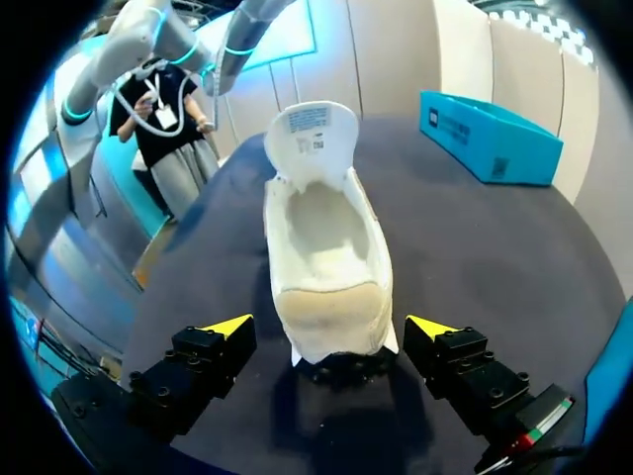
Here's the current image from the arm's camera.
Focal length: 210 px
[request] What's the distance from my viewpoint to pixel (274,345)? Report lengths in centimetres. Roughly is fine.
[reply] 18 cm
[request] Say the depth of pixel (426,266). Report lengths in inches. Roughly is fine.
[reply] 9 in
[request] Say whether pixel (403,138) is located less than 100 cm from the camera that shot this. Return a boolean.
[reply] True
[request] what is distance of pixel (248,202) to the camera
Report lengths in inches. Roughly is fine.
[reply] 14 in
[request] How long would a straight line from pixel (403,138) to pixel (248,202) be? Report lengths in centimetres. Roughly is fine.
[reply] 45 cm
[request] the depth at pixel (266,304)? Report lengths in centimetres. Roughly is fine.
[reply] 22 cm
